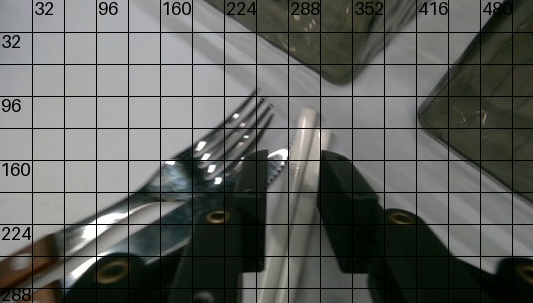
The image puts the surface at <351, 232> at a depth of 0.070 meters.
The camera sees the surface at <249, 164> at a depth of 0.086 meters.
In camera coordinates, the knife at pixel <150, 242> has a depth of 0.094 meters.
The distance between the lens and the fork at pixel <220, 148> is 0.128 meters.
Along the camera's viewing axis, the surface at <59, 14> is 0.178 meters out.
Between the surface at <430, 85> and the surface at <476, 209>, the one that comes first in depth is the surface at <476, 209>.
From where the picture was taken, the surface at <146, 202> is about 0.120 meters away.
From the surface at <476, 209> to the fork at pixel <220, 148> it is 0.109 meters.
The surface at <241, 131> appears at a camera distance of 0.131 meters.
